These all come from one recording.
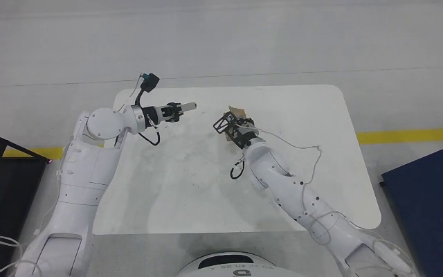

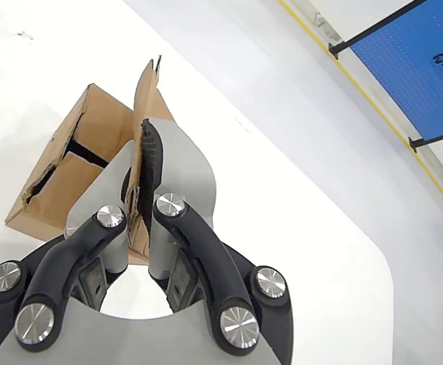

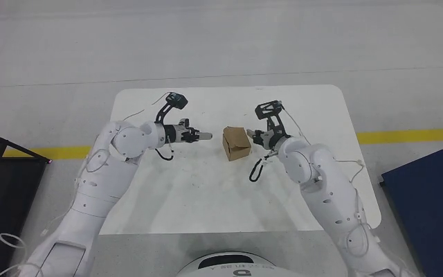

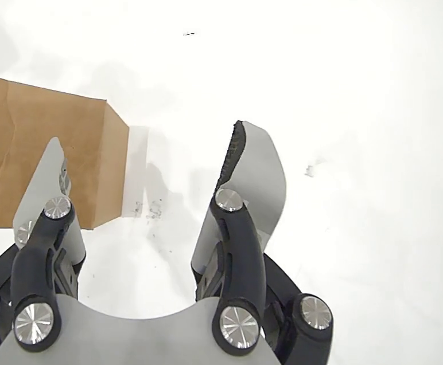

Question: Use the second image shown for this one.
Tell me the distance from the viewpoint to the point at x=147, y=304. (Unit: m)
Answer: 0.226 m.

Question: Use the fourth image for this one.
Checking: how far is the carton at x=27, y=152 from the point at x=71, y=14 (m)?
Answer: 0.179 m.

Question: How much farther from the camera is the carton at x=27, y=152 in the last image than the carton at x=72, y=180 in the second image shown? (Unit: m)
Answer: 0.026 m.

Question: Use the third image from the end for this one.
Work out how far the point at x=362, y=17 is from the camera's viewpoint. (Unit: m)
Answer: 2.277 m.

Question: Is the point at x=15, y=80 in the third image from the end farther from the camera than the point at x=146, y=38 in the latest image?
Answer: No.

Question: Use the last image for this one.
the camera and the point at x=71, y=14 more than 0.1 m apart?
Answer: Yes.

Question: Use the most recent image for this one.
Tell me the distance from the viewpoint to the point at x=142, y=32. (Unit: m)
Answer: 0.237 m.

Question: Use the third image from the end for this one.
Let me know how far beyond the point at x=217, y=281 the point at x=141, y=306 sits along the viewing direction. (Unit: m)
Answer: 0.149 m.

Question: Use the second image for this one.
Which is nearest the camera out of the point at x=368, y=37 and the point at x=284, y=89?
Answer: The point at x=284, y=89.

